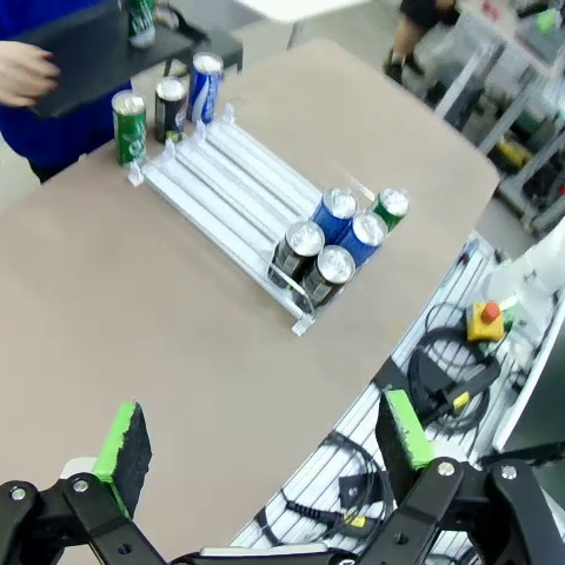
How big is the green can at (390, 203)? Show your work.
True span ≈ 4.9 cm
Edge pixels: (379, 193), (404, 217)
Apparent span = sqrt((404 - 379)^2 + (217 - 193)^2) = 35 px
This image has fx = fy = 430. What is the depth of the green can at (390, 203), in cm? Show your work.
Distance from the camera = focal length * true span / apparent span = 430 * 4.9 / 35 = 60.2 cm
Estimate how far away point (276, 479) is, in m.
0.532
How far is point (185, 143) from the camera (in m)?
0.730
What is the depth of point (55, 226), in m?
0.628
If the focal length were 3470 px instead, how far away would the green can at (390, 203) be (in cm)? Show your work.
Distance from the camera = focal length * true span / apparent span = 3470 * 4.9 / 35 = 485.8 cm
